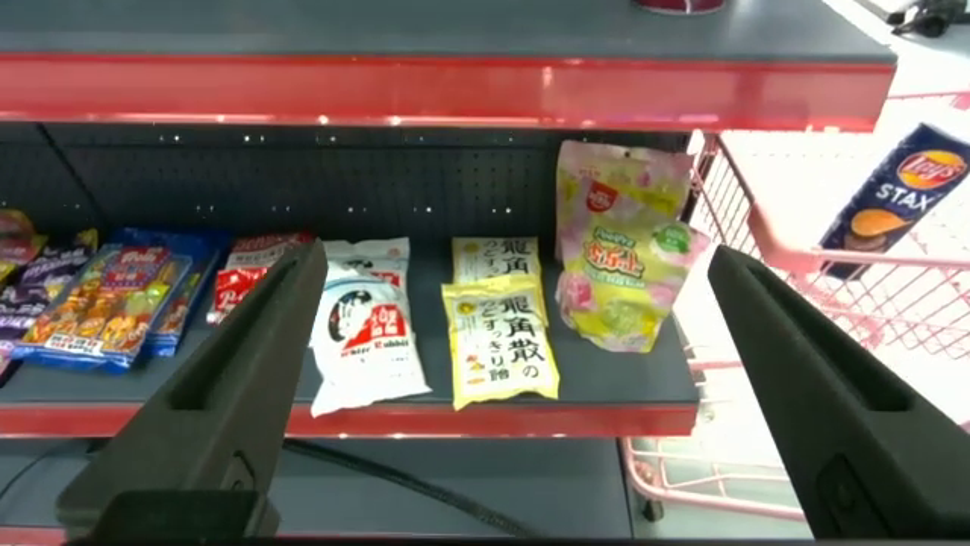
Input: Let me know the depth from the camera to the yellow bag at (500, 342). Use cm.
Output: About 62.2 cm
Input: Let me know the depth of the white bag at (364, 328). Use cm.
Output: About 60.6 cm
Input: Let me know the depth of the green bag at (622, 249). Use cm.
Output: About 56.3 cm
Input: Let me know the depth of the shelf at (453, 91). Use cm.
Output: About 30.1 cm
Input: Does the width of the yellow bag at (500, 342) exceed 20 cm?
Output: No
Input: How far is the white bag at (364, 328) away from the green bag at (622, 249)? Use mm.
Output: About 316 mm
